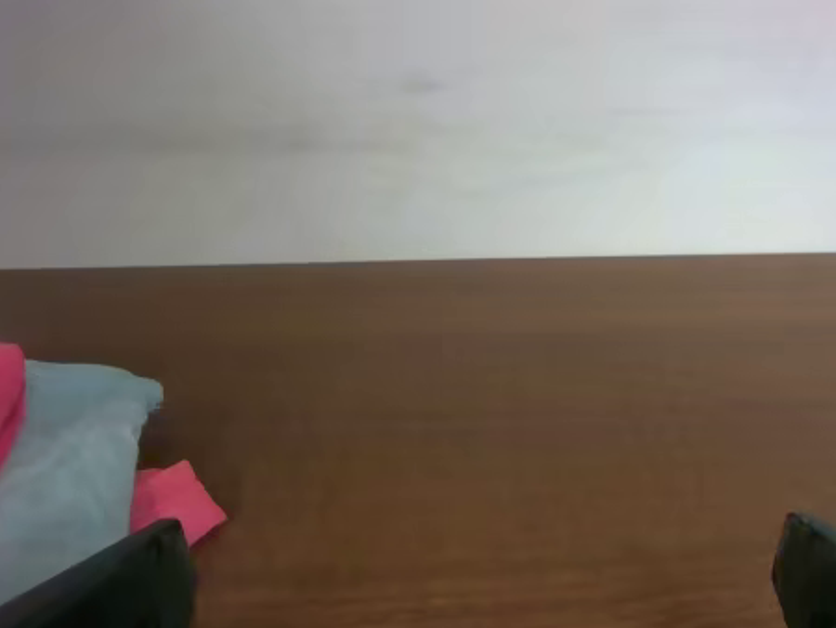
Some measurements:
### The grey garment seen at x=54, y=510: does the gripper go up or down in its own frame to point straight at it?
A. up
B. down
B.

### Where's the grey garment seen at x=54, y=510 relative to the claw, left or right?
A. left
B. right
A.

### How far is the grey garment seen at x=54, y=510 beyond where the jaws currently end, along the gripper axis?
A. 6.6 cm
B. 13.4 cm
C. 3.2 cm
B.

